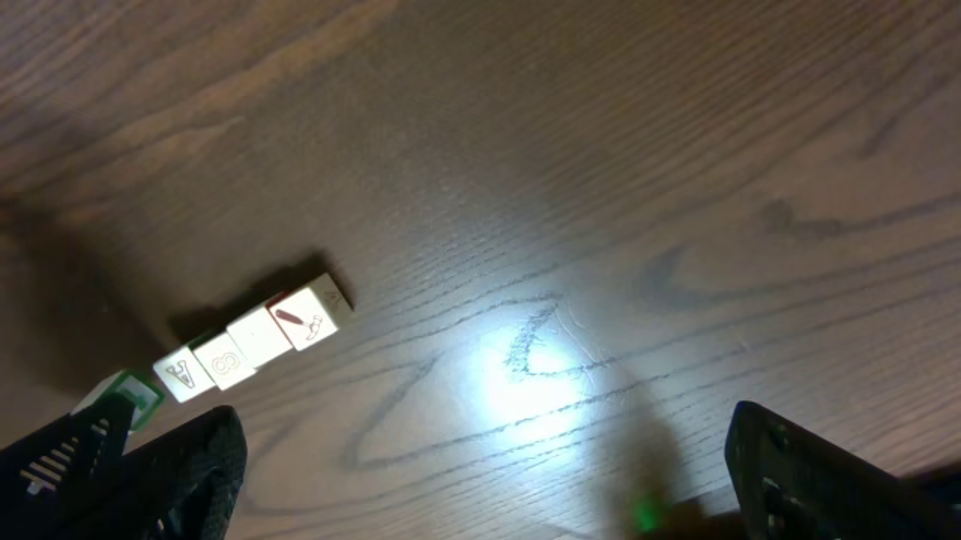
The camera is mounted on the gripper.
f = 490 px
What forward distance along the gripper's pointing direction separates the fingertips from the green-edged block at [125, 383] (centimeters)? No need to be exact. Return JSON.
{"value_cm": 16}
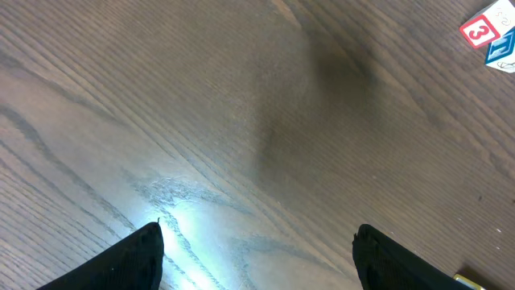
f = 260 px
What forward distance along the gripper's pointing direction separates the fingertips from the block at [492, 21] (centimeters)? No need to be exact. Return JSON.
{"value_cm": 21}
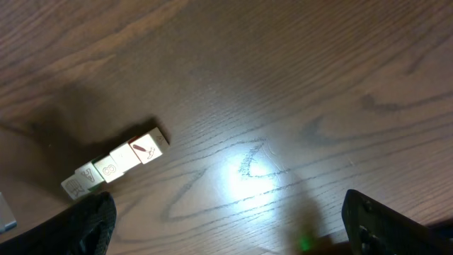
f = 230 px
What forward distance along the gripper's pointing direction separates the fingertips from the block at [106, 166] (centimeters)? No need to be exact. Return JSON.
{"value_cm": 17}
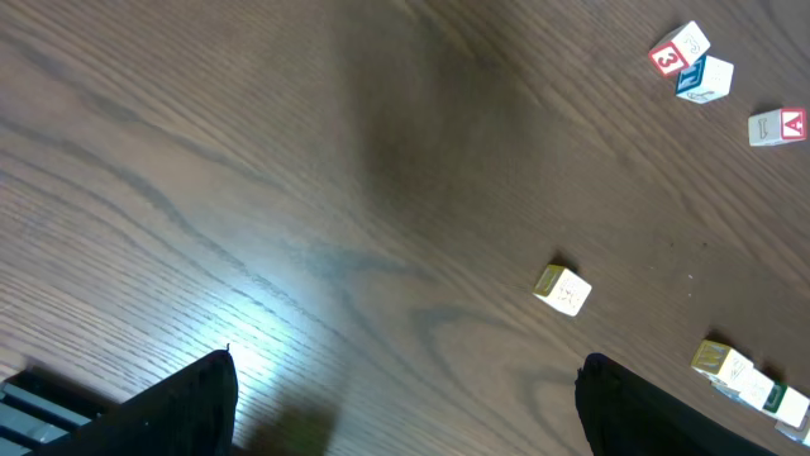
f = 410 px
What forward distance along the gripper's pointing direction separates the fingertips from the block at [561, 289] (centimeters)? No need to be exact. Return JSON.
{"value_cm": 21}
